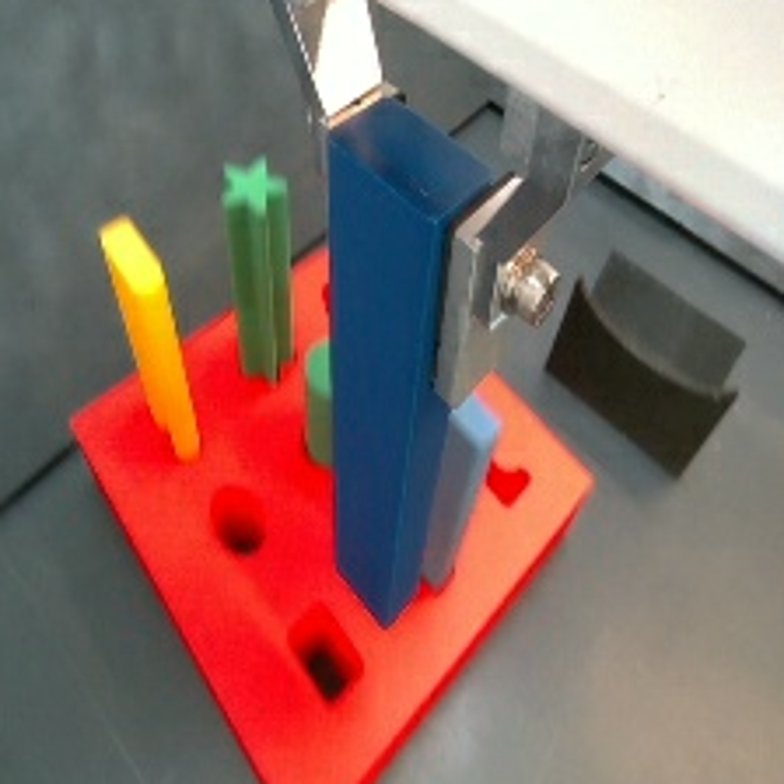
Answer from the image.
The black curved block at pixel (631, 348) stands 6.3 centimeters high.
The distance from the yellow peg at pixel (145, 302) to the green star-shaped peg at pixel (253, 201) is 6.9 centimeters.
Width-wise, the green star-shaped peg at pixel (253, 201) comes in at 3.1 centimeters.
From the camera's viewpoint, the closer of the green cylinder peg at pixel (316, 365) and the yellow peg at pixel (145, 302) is the yellow peg.
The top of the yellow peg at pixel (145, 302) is 15.1 centimeters above the work surface.
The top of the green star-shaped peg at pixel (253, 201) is 15.1 centimeters above the work surface.
